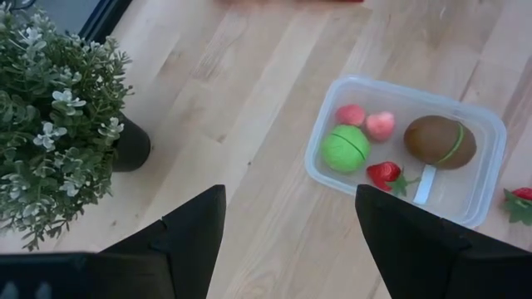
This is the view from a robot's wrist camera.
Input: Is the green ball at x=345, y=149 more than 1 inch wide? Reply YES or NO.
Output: YES
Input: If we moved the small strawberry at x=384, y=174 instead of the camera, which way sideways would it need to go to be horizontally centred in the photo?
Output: left
